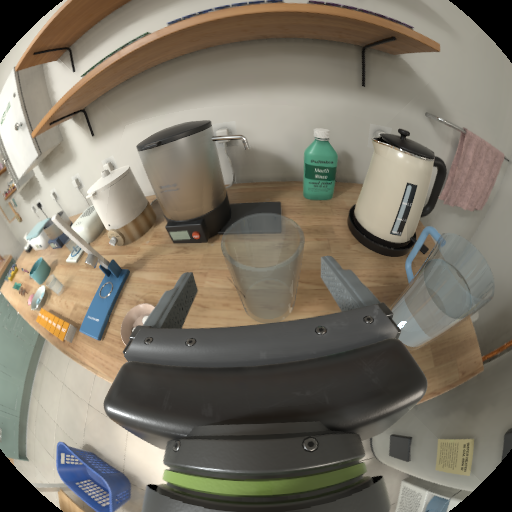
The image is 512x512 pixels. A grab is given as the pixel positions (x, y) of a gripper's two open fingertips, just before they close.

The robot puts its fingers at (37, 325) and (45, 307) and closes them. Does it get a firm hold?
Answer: No

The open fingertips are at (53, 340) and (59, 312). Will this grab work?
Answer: Yes

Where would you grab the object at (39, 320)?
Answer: [[51, 336], [59, 315]]

